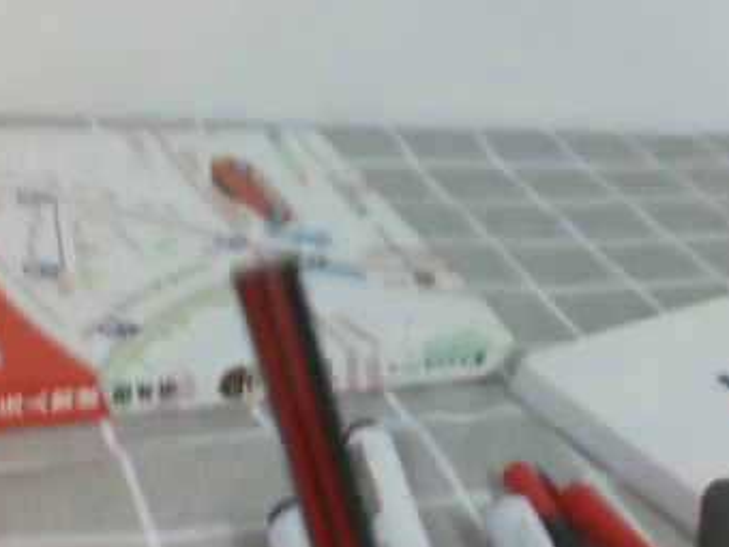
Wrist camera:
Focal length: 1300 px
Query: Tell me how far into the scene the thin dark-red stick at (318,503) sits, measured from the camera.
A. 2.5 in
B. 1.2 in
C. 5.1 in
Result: C. 5.1 in
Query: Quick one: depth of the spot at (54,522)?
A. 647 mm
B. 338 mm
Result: B. 338 mm
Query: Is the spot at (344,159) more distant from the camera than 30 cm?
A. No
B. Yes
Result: B. Yes
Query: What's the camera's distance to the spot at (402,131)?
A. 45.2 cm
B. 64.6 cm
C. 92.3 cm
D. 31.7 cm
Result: B. 64.6 cm
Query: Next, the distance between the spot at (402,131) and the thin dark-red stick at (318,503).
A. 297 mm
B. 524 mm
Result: B. 524 mm
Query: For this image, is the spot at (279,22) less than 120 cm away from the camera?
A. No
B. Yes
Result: B. Yes
